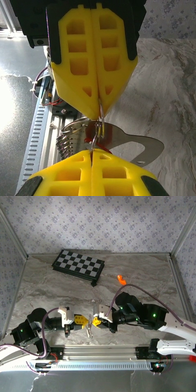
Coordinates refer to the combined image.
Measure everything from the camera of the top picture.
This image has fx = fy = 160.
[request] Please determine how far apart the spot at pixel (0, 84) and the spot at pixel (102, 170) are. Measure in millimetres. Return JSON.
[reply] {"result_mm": 517}
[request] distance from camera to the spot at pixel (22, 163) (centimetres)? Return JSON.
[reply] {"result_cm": 35.9}
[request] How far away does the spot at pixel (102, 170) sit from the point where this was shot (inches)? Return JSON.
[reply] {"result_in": 2.8}
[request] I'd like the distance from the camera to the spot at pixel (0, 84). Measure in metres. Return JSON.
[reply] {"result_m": 0.481}
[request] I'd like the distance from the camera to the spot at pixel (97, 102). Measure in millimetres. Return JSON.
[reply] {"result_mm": 90}
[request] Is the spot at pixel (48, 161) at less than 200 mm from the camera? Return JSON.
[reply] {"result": false}
